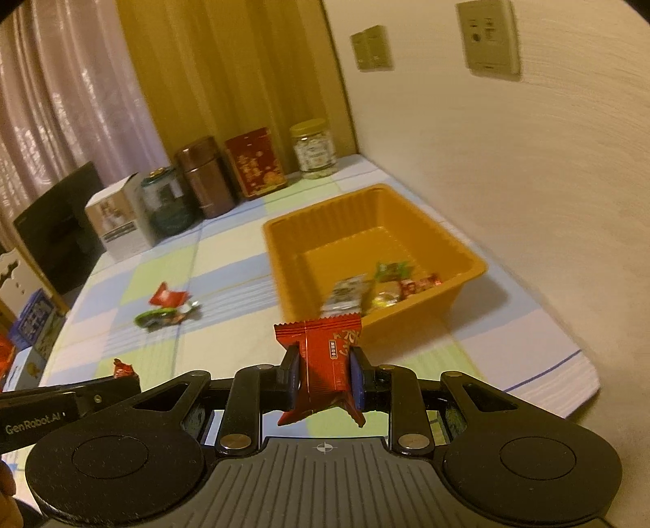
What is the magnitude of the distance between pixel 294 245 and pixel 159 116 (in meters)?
0.545

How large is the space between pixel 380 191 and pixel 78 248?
1.005 m

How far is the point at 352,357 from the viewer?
127 millimetres

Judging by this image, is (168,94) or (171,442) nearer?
(171,442)

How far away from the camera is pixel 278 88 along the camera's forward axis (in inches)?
26.02

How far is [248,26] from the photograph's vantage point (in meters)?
0.540

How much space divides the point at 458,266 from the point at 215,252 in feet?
1.498

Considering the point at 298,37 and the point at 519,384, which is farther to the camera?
the point at 298,37

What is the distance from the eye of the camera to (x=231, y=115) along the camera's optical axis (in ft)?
2.216

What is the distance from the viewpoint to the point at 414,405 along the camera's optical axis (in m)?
0.072

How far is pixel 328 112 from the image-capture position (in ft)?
2.390

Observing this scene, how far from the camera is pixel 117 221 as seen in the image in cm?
62.6

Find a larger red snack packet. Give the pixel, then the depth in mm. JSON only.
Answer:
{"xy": [325, 366], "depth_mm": 132}

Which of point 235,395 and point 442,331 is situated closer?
point 235,395

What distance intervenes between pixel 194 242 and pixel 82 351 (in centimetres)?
35.5

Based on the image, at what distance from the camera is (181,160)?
25.09 inches

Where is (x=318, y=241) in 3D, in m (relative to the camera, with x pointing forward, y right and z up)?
(0.491, -0.008, 0.065)

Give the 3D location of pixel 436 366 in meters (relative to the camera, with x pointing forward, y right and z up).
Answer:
(0.285, 0.115, -0.086)
